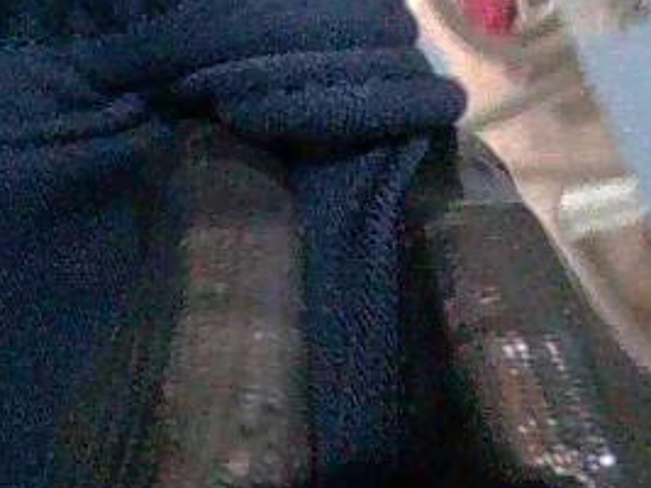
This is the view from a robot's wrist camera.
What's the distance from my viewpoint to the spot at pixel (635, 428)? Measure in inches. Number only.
2.5
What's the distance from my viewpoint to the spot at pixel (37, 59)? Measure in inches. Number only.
3.7
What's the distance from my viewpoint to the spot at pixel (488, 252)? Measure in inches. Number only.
2.8
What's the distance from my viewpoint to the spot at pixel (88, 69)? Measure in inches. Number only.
3.6
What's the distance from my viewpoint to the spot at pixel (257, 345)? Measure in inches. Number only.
2.5
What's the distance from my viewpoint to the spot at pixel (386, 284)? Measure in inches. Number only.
3.1
